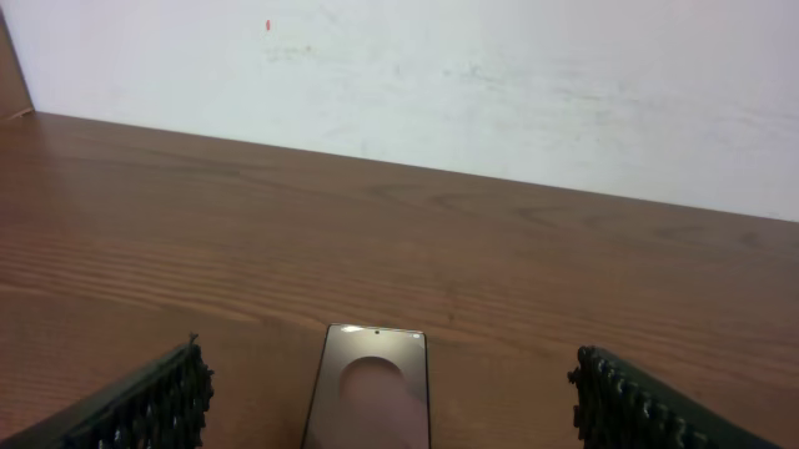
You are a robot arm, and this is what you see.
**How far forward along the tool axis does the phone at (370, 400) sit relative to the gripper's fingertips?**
Approx. 121 mm.

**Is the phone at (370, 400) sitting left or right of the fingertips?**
Left.

